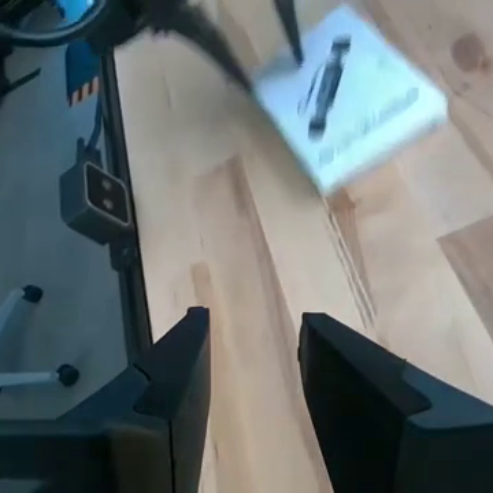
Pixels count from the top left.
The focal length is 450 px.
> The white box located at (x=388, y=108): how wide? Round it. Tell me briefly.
For the white box located at (x=388, y=108), the width is 9 cm.
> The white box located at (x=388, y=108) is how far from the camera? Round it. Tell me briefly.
The white box located at (x=388, y=108) lies at roughly 26 cm from the camera.
